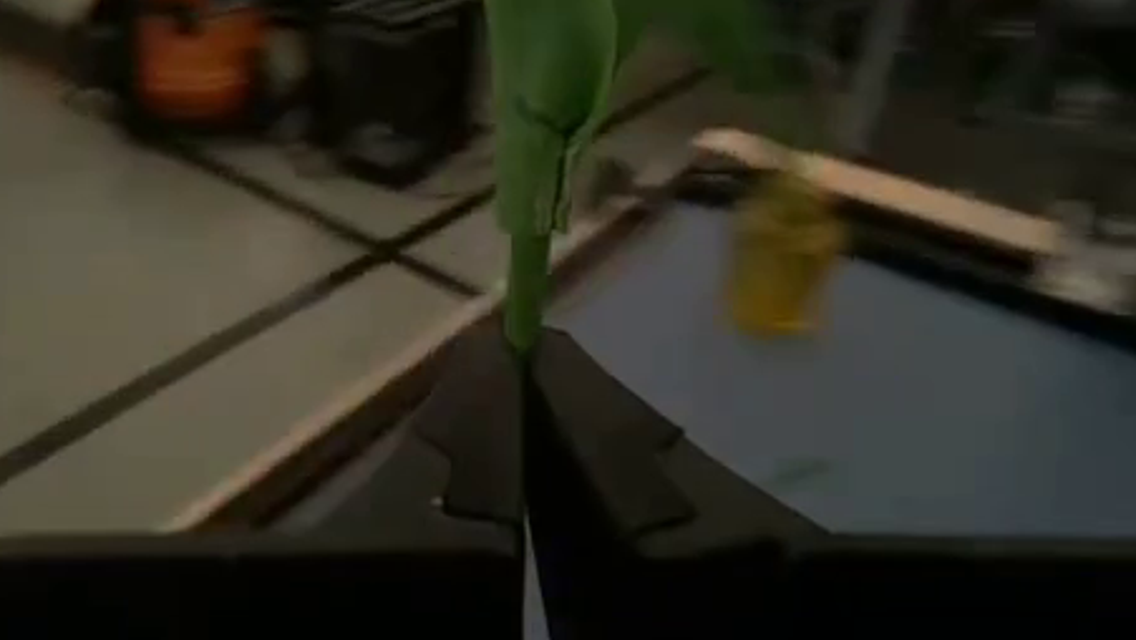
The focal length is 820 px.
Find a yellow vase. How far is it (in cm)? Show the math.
Pixel: (789, 238)
Opposite edges: (778, 334), (796, 174)
Size in the image = √((796 − 778)² + (334 − 174)²) = 161 px
Actual size ≈ 11.1 cm
Depth = focal length × actual size ÷ size in the image = 820 × 11.1 ÷ 161 = 56.5 cm
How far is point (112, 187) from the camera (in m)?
2.590
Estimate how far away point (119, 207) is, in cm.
247.7
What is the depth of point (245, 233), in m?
2.374
